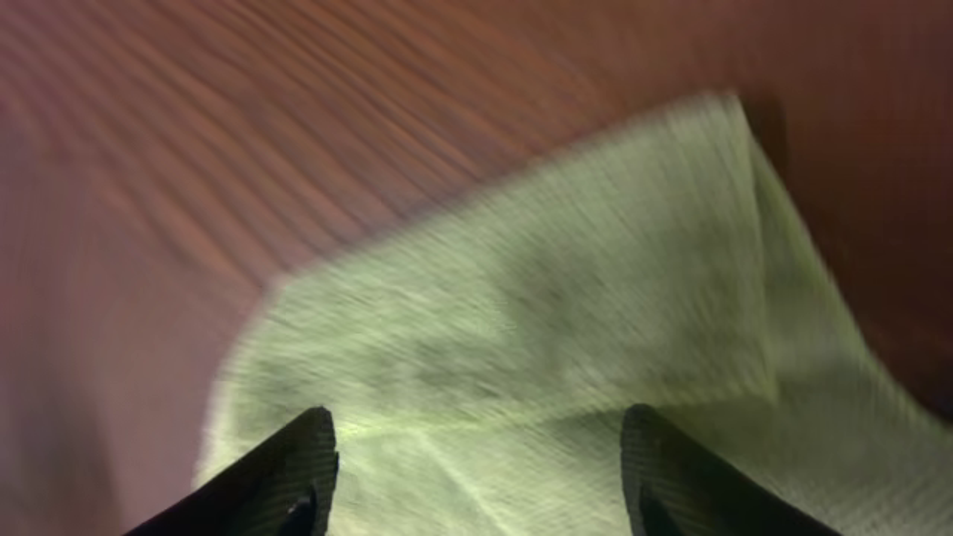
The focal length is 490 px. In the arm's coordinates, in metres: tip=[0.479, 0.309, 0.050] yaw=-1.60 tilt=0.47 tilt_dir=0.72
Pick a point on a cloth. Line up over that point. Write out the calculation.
Cloth: pixel (617, 285)
Spot straight below the gripper: (522, 378)
Gap right in the image: about 0.023 m
Gap up in the image: about 0.026 m
Image right, in the arm's axes = (cos(yaw), sin(yaw)) = (cos(-1.60), sin(-1.60)) = (-0.029, -1.000)
Image up, in the arm's axes = (-sin(yaw), cos(yaw)) = (1.000, -0.029)
Move = gap right * image right + gap up * image up = 0.023 * (-0.029, -1.000) + 0.026 * (1.000, -0.029) = (0.025, -0.024) m
New position = tip + move = (0.479, 0.309) + (0.025, -0.024) = (0.504, 0.285) m
Length of the move = sqrt(0.025^2 + (-0.024)^2) = 0.035 m
Already lined up (within 0.02 m)? 0.035 >= 0.02, so no
